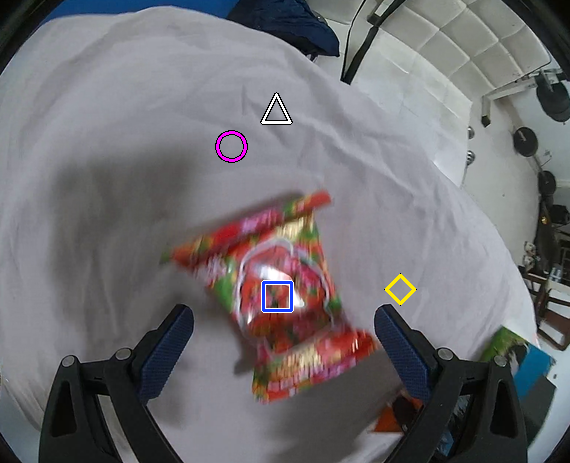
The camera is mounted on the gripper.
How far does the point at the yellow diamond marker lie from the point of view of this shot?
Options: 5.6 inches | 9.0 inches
5.6 inches
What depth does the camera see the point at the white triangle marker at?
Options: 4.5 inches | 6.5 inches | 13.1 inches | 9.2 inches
4.5 inches
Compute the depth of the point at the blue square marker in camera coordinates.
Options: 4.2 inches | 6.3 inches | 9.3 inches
4.2 inches
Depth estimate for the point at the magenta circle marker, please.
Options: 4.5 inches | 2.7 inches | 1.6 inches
4.5 inches
